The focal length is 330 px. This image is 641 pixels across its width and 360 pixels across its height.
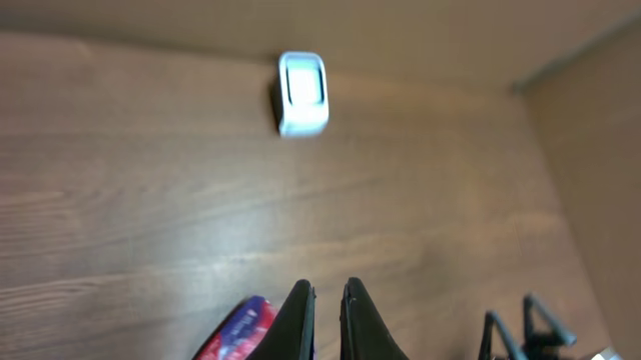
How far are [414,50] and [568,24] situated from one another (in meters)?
0.348

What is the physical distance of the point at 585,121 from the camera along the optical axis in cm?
86.4

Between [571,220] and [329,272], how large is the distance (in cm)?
77.6

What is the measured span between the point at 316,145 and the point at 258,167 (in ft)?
0.432

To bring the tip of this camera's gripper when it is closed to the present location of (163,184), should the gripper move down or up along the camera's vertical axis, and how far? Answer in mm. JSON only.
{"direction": "up", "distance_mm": 28}

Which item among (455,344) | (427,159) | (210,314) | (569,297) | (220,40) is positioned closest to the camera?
(210,314)

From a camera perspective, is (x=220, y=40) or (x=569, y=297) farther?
(x=569, y=297)

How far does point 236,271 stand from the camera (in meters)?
0.516

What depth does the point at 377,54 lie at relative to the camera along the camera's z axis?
28.09 inches

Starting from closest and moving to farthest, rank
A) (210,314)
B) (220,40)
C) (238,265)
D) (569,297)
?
(210,314) < (238,265) < (220,40) < (569,297)

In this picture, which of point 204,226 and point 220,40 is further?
point 220,40

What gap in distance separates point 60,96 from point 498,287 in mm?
918

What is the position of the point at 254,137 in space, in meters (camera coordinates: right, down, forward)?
(-0.123, -0.080, 0.601)

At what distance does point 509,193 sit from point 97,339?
920 millimetres

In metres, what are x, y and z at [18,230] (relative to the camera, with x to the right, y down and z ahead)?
(-0.394, 0.065, 0.419)

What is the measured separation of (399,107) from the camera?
78.4 cm

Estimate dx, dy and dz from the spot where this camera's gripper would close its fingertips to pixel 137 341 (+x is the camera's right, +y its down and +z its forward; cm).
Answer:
(-24.7, 18.4, 34.0)

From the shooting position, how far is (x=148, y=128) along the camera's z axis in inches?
20.77

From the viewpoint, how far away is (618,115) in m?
0.798

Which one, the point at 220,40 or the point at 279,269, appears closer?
the point at 279,269

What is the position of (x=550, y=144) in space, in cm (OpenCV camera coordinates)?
(67.5, -10.7, 95.1)

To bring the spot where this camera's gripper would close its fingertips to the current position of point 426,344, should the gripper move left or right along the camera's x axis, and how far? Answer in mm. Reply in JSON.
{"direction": "right", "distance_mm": 200}

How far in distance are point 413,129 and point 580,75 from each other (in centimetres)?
50.3

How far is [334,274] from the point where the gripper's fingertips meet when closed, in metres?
0.507

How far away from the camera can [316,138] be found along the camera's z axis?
25.92 inches

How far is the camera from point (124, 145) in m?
0.504

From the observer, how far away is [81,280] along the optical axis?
430 millimetres
